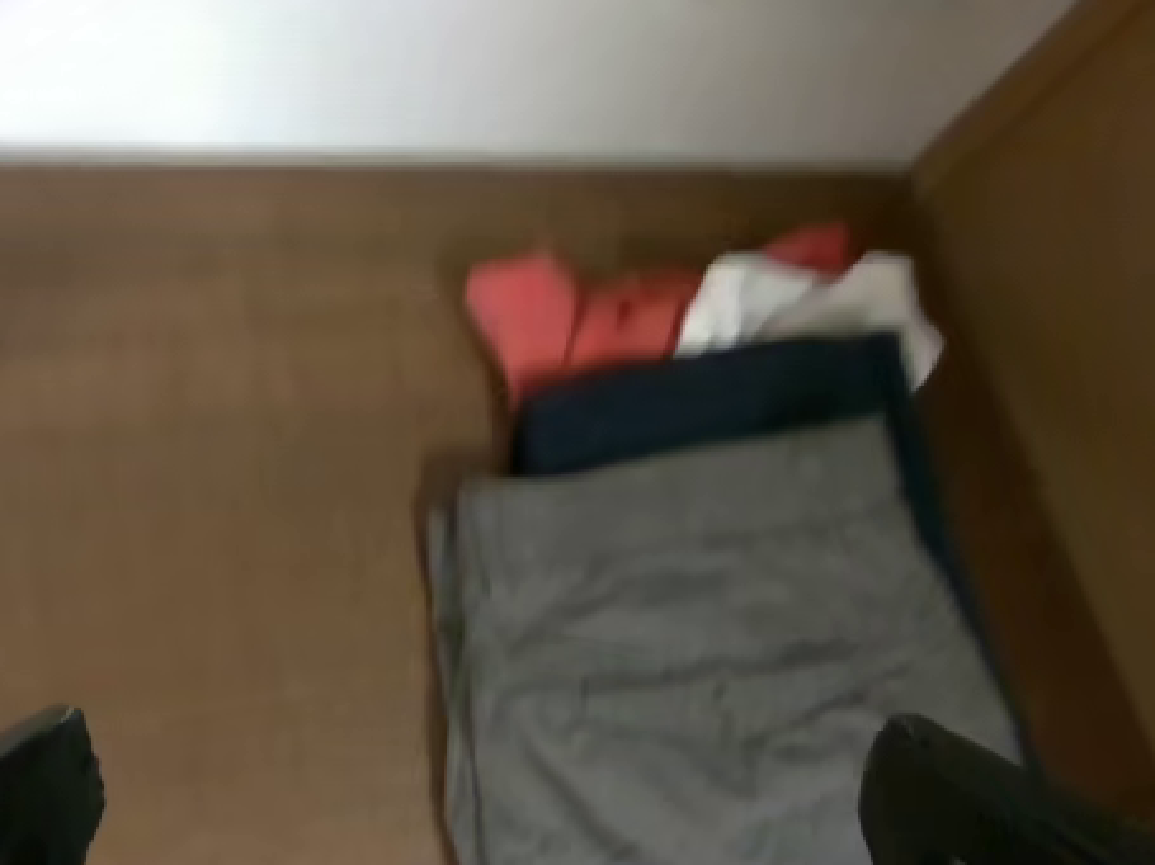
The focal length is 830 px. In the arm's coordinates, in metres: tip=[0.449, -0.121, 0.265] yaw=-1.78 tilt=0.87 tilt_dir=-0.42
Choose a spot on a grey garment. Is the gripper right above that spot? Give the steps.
Grey garment: pixel (699, 620)
Spot straight below the gripper: (319, 794)
Offset right in the picture: about 0.155 m
Offset up in the picture: about 0.073 m
Picture right, in the arm's axes = (cos(yaw), sin(yaw)) = (cos(-1.78), sin(-1.78)) = (-0.208, -0.978)
Picture up, in the arm's axes = (-sin(yaw), cos(yaw)) = (0.978, -0.208)
Move = offset right * picture right + offset up * picture up = 0.155 * (-0.208, -0.978) + 0.073 * (0.978, -0.208) = (0.039, -0.167) m
Target = tip + move = (0.449, -0.121) + (0.039, -0.167) = (0.488, -0.288) m
Distance to move = sqrt(0.039^2 + (-0.167)^2) = 0.171 m
Lined up (within 0.02 m)? 0.171 >= 0.02, so no
